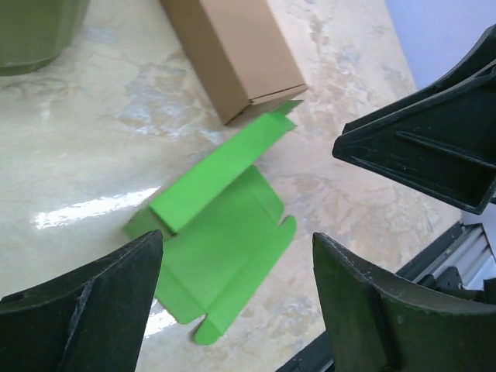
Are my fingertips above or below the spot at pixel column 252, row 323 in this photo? above
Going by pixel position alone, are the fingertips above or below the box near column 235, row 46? below
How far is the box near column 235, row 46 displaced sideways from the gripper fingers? left 0.3 inches
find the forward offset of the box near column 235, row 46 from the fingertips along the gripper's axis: ~8.2 inches
